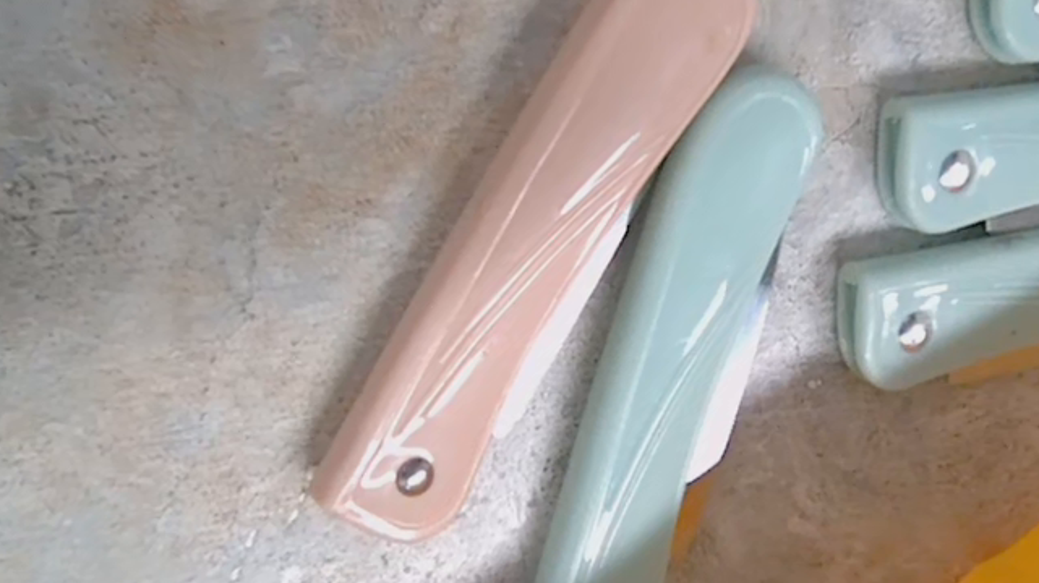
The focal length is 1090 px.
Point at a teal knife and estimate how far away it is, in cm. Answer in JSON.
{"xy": [726, 188], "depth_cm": 16.7}
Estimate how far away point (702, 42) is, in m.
0.159
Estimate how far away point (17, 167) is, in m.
0.143
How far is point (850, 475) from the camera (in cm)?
19.6
